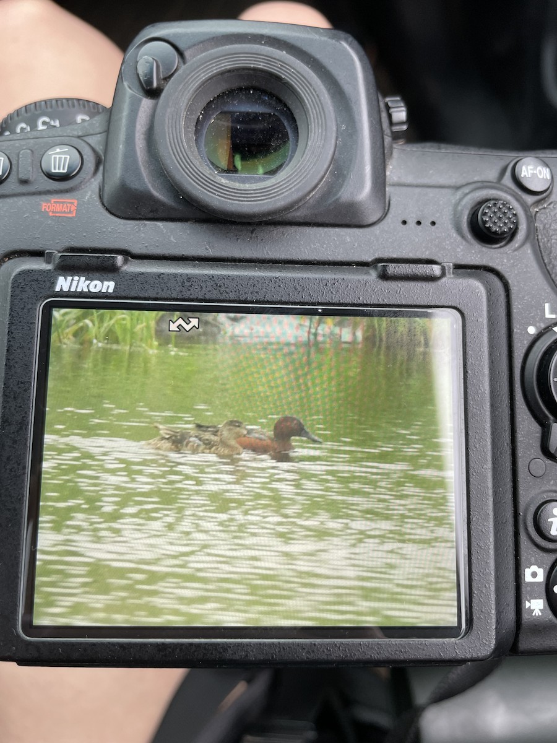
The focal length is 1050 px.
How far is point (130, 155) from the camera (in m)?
0.16
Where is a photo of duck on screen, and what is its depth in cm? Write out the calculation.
Location: (246, 472)
Opposite edges: (32, 472), (463, 472)
Span in the image = 463 - 32 = 431 px
True span ≈ 6.6 cm
Depth = focal length × true span / span in the image = 1050 × 6.6 / 431 = 16.1 cm
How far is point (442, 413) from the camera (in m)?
0.16
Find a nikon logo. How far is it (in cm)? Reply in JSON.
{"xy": [83, 285], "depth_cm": 16.3}
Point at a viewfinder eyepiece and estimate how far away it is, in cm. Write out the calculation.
Location: (246, 133)
Opposite edges: (196, 127), (297, 138)
Span in the image = √((297 - 196)² + (138 - 127)²) = 102 px
True span ≈ 1.6 cm
Depth = focal length × true span / span in the image = 1050 × 1.6 / 102 = 16.5 cm
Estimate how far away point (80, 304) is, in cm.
16.3
